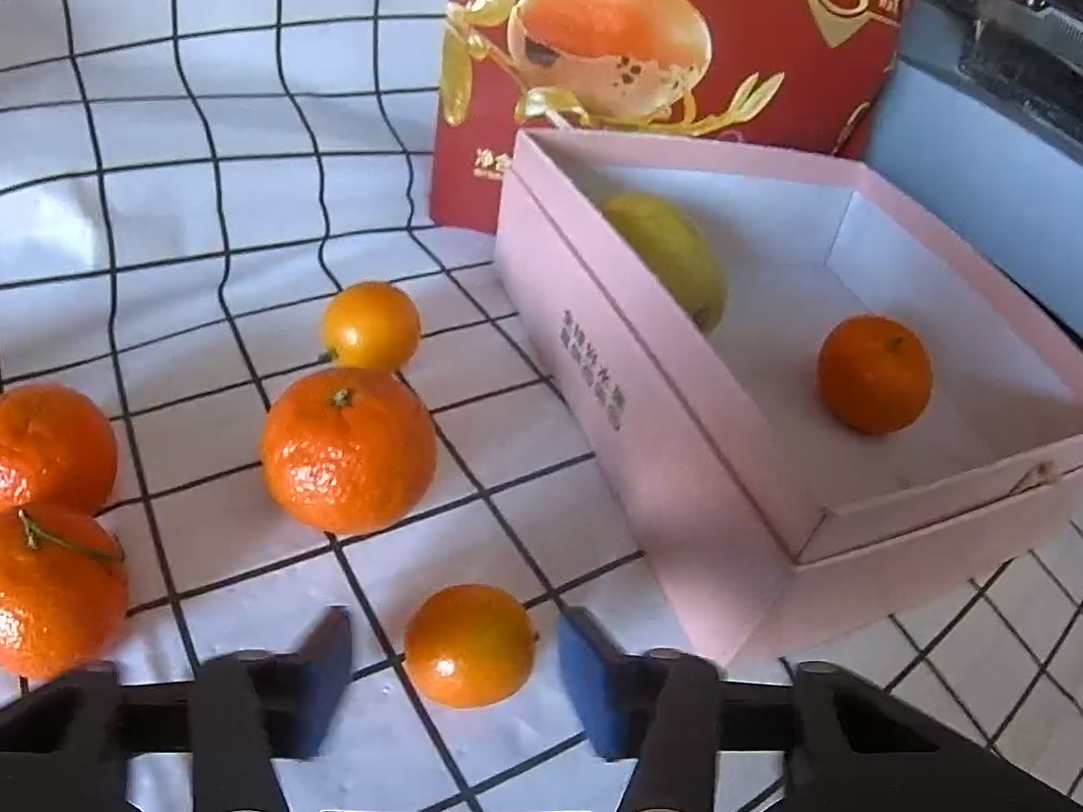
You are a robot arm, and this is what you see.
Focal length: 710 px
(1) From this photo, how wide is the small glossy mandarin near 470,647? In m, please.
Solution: 0.030 m
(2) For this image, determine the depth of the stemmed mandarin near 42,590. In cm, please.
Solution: 13.8 cm
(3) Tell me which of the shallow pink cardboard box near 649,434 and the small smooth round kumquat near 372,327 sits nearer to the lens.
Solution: The shallow pink cardboard box
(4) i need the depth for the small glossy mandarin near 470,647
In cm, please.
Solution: 15.1 cm
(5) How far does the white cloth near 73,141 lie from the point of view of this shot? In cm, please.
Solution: 21.8 cm
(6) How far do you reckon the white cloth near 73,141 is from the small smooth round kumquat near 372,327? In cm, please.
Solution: 13.8 cm
